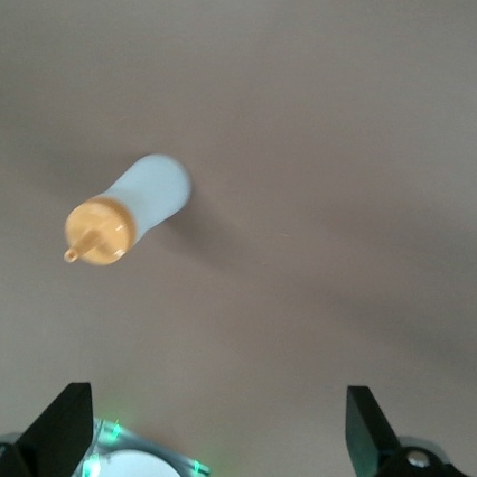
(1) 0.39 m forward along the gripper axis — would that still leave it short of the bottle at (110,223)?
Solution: No.
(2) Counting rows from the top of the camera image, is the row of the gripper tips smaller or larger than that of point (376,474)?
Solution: Smaller.
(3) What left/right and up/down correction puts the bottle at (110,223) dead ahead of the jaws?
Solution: 0.10 m left, 0.05 m up.
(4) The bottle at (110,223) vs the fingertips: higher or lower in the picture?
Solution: Higher.
